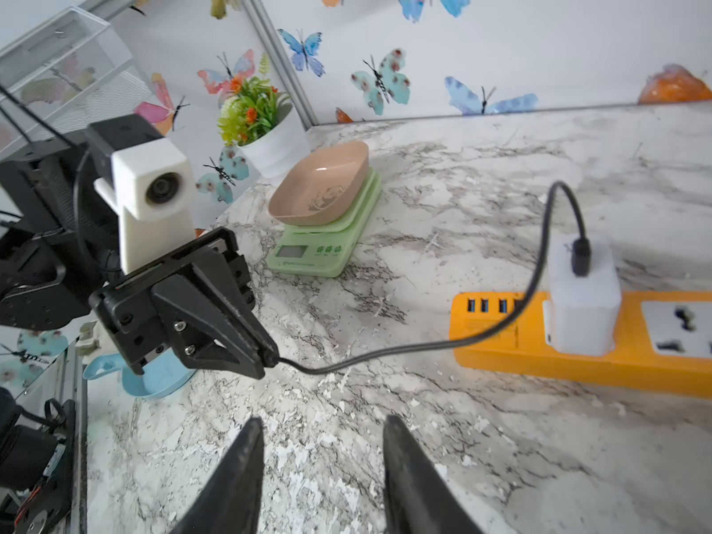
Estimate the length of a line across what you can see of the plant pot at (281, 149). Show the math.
True size ≈ 11.3 cm
Opposite edges: (255, 168), (302, 124)
Apparent size = √((302 − 255)² + (168 − 124)²) = 64 px
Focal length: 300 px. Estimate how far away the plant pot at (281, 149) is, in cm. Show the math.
Depth = focal length × true size ÷ apparent size = 300 × 11.3 ÷ 64 = 53.0 cm
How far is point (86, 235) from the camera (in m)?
0.204
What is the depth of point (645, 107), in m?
0.315
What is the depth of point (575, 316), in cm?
16.3
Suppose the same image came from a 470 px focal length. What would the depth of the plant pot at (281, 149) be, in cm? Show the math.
Depth = focal length × true size ÷ apparent size = 470 × 11.3 ÷ 64 = 83.0 cm
